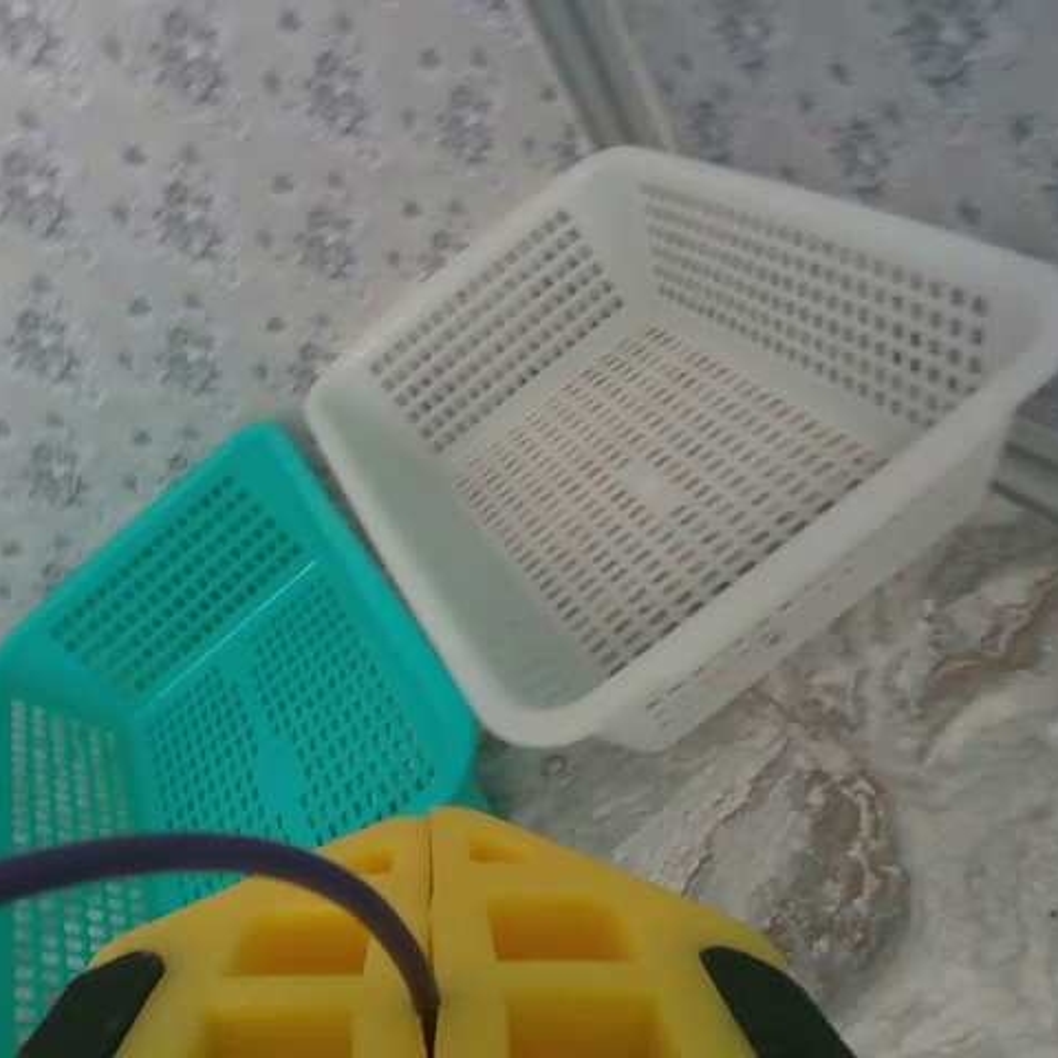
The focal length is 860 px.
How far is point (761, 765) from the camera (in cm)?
36.1
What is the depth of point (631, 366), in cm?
55.7
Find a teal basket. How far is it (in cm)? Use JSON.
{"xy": [228, 673], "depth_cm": 59.3}
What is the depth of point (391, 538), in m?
0.418
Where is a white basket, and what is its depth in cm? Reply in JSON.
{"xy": [684, 408], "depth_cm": 50.9}
